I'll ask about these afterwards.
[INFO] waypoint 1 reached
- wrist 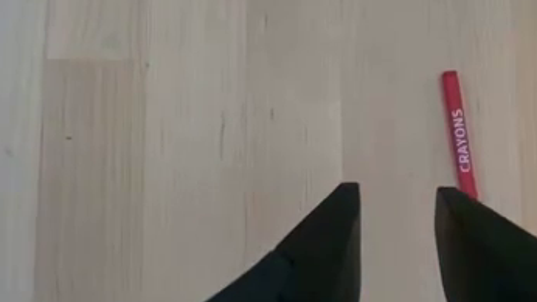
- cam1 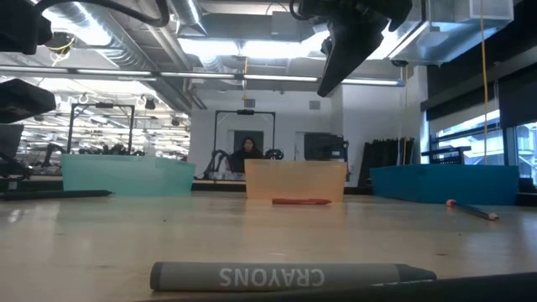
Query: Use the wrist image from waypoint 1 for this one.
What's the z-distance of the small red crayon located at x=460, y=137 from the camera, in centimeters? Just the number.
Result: 24.6
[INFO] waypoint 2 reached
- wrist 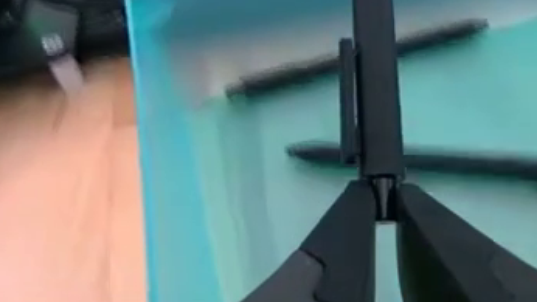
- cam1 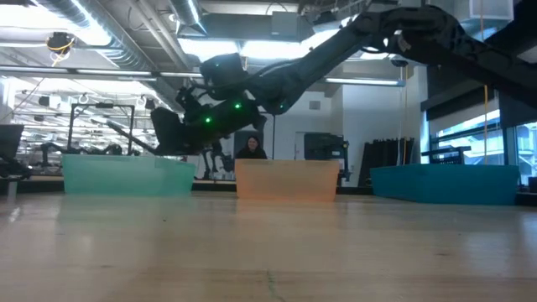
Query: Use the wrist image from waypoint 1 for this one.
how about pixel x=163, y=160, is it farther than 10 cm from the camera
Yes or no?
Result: Yes
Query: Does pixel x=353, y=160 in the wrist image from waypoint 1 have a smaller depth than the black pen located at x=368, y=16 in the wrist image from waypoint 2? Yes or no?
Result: No
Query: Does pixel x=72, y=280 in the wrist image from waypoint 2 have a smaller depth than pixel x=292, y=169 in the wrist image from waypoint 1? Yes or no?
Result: Yes
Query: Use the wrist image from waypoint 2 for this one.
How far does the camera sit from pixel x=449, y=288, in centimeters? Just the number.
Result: 7.1
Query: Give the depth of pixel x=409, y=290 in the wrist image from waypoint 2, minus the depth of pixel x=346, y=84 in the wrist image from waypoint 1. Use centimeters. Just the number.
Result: -15.8
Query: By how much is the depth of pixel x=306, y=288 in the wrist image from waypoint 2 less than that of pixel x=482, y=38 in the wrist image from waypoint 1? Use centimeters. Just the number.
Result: 18.7
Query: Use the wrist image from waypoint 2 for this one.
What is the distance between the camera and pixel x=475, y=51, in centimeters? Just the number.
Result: 25.1
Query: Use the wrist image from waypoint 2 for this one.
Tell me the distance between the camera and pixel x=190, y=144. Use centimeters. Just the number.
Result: 23.2
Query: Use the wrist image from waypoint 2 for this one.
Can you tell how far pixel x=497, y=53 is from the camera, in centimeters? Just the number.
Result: 24.8
